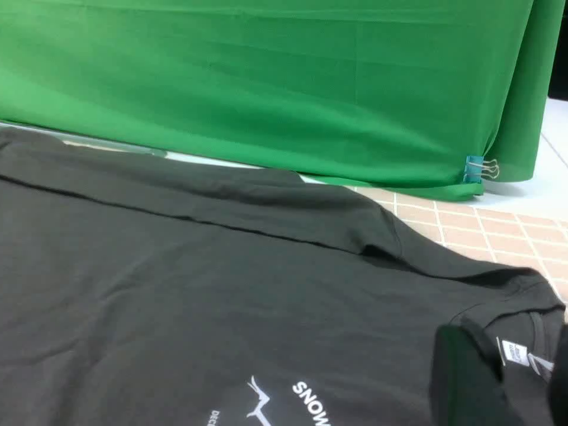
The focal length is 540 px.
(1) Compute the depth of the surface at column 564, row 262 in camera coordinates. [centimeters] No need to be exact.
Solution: 52
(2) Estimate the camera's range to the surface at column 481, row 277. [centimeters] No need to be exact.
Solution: 46
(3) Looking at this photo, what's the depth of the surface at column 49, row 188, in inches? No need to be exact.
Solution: 22
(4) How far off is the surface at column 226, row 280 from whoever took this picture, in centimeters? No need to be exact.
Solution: 44
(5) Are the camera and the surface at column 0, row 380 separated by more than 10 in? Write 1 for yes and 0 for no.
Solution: 1
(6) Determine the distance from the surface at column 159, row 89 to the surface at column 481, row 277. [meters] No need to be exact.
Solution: 0.44
